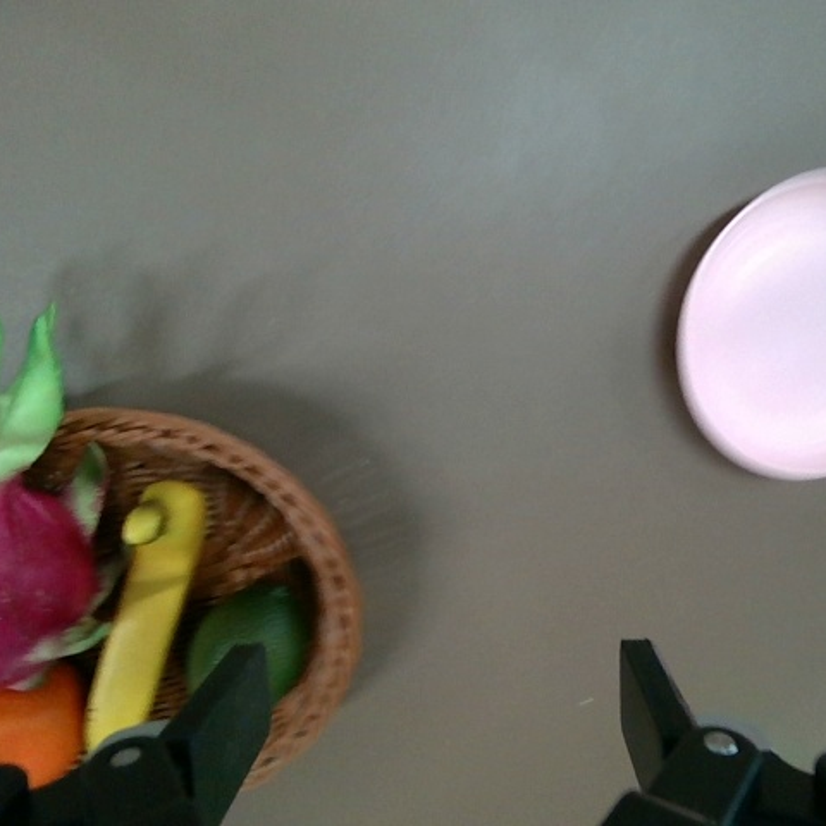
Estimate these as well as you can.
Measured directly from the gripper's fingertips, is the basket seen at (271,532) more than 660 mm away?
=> no
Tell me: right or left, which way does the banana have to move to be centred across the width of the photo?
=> right
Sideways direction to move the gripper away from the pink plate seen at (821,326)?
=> left
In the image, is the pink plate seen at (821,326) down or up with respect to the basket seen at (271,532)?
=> up
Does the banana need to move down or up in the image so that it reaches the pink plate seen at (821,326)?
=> up
